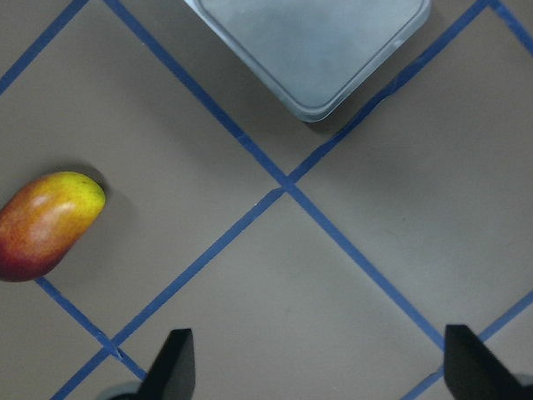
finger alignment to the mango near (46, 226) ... Left by 206 mm / up by 7 mm
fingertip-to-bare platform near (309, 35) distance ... 242 mm
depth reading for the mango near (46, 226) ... 333 mm
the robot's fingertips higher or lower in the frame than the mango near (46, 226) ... Lower
